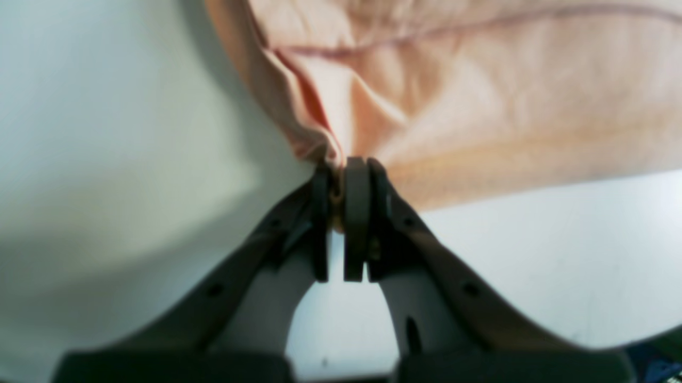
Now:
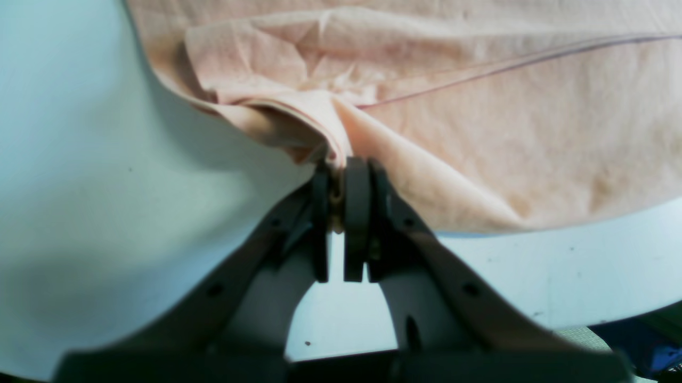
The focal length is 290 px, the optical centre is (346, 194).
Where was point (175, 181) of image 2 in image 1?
[174, 174]
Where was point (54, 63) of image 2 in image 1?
[29, 25]
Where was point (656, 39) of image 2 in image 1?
out of view
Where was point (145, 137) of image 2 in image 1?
[139, 121]
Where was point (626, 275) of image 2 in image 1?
[660, 294]
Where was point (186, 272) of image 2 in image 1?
[183, 280]
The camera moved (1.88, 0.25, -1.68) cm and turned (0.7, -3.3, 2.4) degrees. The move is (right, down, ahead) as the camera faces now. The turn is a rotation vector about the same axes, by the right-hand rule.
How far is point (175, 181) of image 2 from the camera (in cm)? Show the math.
Match in image 1: (174, 174)
Lens distortion: small
Corrected for the turn = (174, 174) rotated by (-0.7, 3.3, -2.4) degrees = (195, 185)
Shift in x = 195 - 175 = 20 px
Pixels from centre = 195 - 346 = -151 px
Depth = (focal length * move right - pixels from centre * move ahead) / shift = (290 * 1.88 - (-151) * (-1.68)) / 20 = (545.2 - 253.68) / 20 = 291.52 / 20 = 14.6 cm
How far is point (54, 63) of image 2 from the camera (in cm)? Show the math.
Match in image 1: (29, 25)
Lens distortion: too large to triangulate
Estimated depth ~ 13.7 cm
